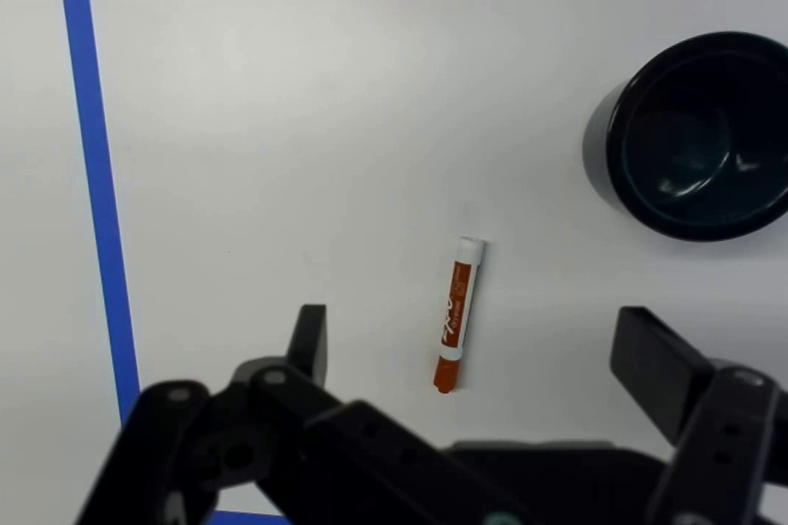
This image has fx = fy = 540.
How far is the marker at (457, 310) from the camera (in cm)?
41.3
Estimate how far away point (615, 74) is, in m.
0.35
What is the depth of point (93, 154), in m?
0.45
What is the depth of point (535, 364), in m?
0.40
